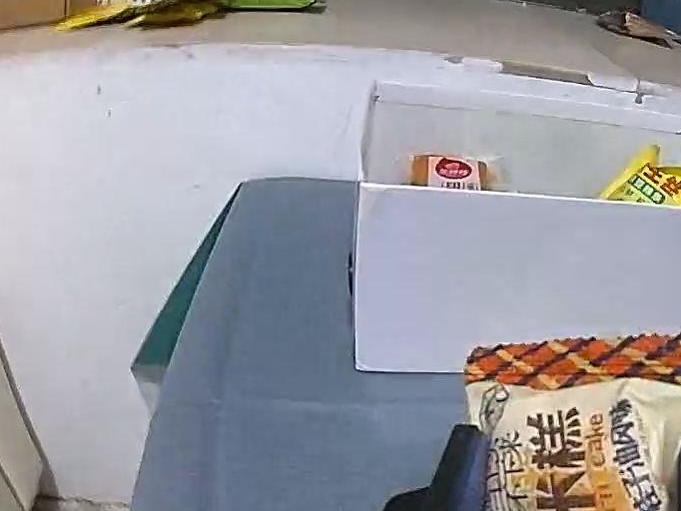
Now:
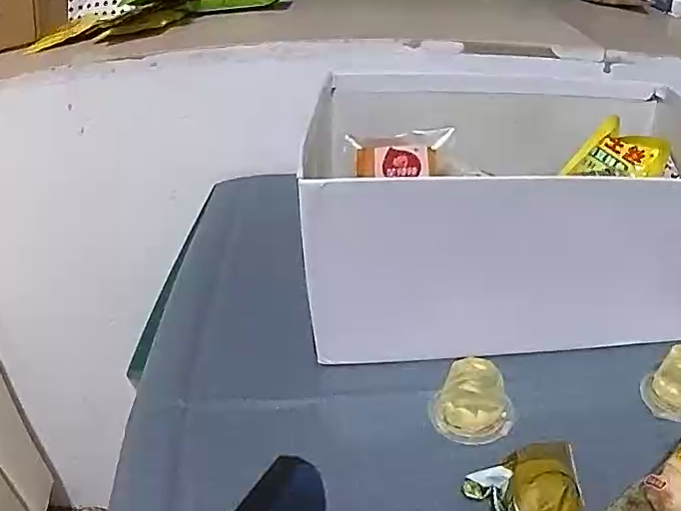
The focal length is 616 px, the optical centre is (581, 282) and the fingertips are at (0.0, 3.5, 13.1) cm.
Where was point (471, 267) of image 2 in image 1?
[522, 286]
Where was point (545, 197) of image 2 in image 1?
[591, 219]
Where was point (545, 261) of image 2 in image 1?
[594, 286]
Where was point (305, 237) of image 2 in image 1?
[359, 240]
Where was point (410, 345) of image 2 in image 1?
[448, 358]
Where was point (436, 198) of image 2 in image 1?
[491, 211]
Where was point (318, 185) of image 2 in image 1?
[379, 189]
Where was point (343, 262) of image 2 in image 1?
[397, 269]
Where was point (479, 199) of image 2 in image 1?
[531, 216]
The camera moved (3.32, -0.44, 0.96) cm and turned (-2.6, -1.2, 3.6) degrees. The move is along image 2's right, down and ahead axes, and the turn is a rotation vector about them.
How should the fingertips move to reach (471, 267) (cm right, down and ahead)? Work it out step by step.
Same point in image 1: (522, 286)
Lens distortion: small
With the camera's turn undone = (522, 286) rotated by (2.6, 1.2, -3.6) degrees = (534, 261)
Shift in x = 534 - 471 = 63 px
Pixels from centre = 534 - 581 = -47 px
Depth = (focal length · move right - pixels from centre · move ahead) / shift = (616 · 3.32 - (-47) · 0.96) / 63 = (2045.12 - (-45.12)) / 63 = 2090.24 / 63 = 33.2 cm
Right of the camera = (x - centre x) · depth / focal length = (471 - 581) · 33.2 / 616 = -5.9 cm
Down from the camera = (y - centre y) · depth / focal length = (267 - 282) · 33.2 / 616 = -0.8 cm
From the fingertips = (right, down, depth) - fingertips = (-5.9, -0.8, 33.2) - (0.0, 3.5, 13.1) = (-5.9, -4.3, 20.1) cm
Between the fingers? no
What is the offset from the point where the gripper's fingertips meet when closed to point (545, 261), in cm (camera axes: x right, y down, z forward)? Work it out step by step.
Same point in image 1: (594, 286)
Lens distortion: small
With the camera's turn undone = (594, 286) rotated by (2.6, 1.2, -3.6) degrees = (606, 257)
Shift in x = 606 - 545 = 61 px
Pixels from centre = 606 - 581 = 25 px
Depth = (focal length · move right - pixels from centre · move ahead) / shift = (616 · 3.32 - 25 · 0.96) / 61 = (2045.12 - 24) / 61 = 2021.12 / 61 = 33.1 cm
Right of the camera = (x - centre x) · depth / focal length = (545 - 581) · 33.1 / 616 = -1.9 cm
Down from the camera = (y - centre y) · depth / focal length = (261 - 282) · 33.1 / 616 = -1.1 cm
From the fingertips = (right, down, depth) - fingertips = (-1.9, -1.1, 33.1) - (0.0, 3.5, 13.1) = (-1.9, -4.6, 20.0) cm
Between the fingers? no
